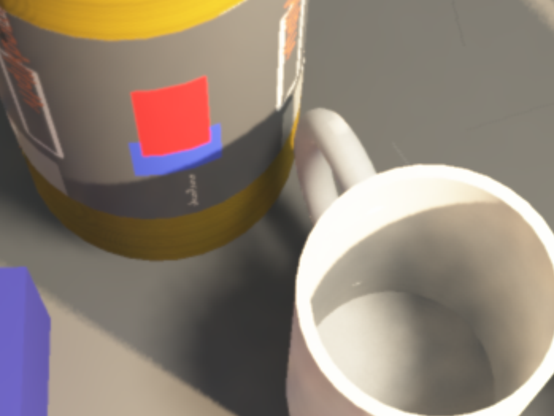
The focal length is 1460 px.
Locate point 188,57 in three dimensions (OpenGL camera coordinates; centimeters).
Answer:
(-2.0, 3.3, -32.4)

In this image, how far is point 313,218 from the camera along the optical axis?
1.414ft

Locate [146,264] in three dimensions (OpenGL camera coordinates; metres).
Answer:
(-0.041, -0.018, -0.456)

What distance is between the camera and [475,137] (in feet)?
1.548

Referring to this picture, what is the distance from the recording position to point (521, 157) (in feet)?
1.541

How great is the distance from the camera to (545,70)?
480 mm

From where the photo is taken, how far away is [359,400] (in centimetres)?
33.8

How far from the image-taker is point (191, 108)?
350mm

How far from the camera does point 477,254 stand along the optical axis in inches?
15.62

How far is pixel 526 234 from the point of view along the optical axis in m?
0.360

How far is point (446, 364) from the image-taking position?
44.2 centimetres

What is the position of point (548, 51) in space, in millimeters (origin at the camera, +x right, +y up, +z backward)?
(89, 51, -483)
